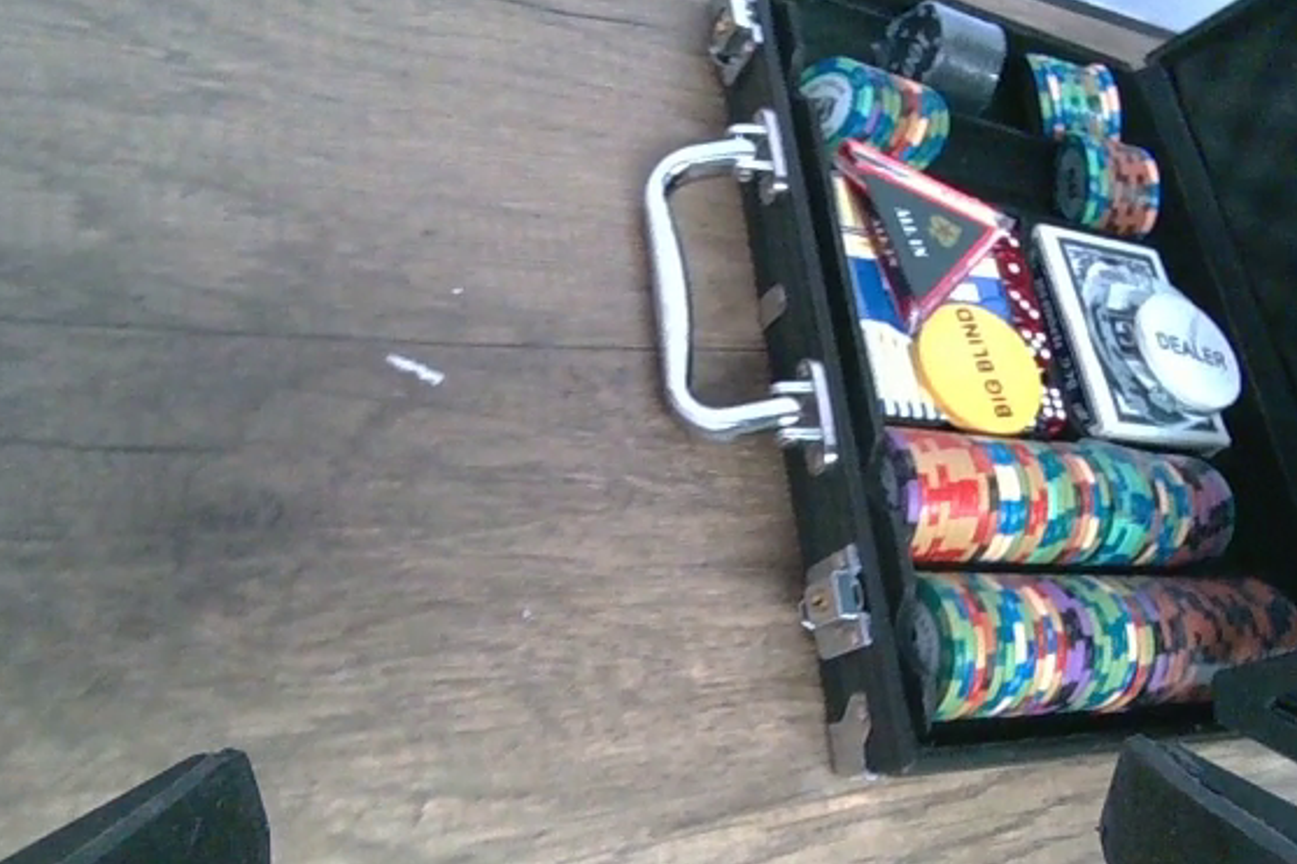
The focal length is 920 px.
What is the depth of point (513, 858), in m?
0.209
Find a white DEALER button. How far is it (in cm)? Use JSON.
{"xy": [1191, 359], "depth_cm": 33.1}
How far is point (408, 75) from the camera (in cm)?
28.2
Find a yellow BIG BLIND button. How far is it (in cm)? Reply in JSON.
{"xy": [979, 371], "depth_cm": 29.2}
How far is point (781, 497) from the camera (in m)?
0.280
